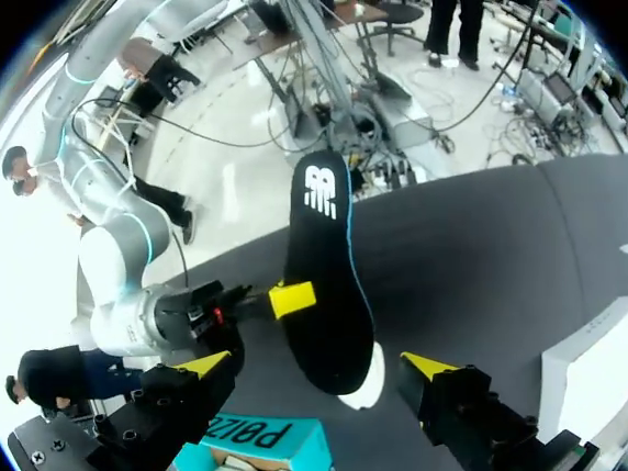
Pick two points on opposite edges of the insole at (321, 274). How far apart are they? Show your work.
Real size: about 6.9 cm
Edges: (284, 280), (355, 269)
Apparent size = sqrt((355 - 284)^2 + (280 - 269)^2) = 72 px
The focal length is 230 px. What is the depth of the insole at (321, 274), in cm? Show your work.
Depth = focal length * real size / apparent size = 230 * 6.9 / 72 = 22.0 cm
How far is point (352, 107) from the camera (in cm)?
95.1
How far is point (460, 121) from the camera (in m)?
1.085
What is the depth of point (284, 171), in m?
1.426
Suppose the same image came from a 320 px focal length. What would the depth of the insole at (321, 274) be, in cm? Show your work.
Depth = focal length * real size / apparent size = 320 * 6.9 / 72 = 30.7 cm
